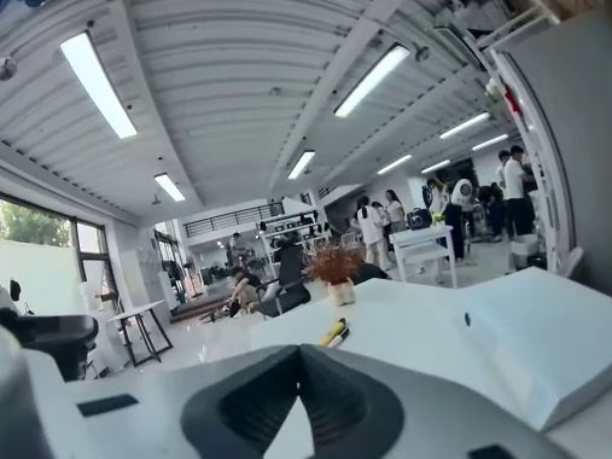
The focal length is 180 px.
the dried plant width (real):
15 cm
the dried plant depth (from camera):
61 cm
